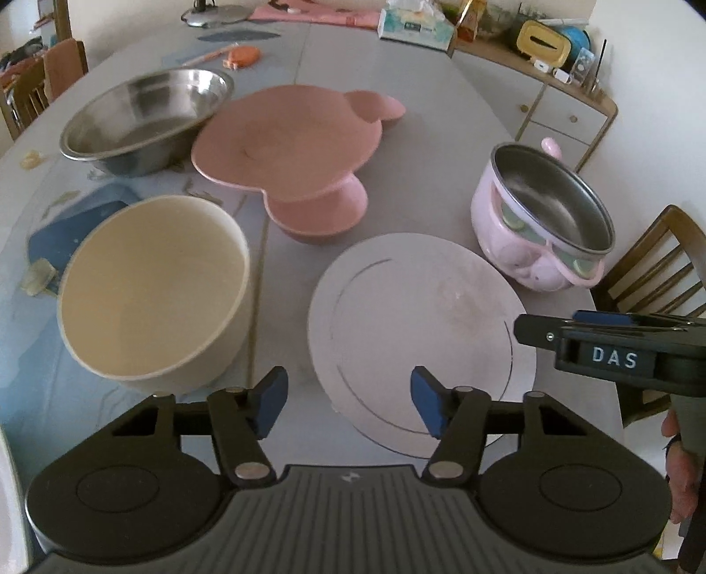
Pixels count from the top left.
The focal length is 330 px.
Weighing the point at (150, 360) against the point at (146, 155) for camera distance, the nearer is the point at (150, 360).
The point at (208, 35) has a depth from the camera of 51.4 cm.
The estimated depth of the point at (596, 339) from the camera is 11.8 cm.
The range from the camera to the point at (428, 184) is 29.9 cm.
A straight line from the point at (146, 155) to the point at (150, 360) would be 17.3 cm long.
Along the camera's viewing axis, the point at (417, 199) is 28.5 cm out.
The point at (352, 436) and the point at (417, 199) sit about 20.7 cm from each other.
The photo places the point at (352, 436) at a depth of 17.6 cm.
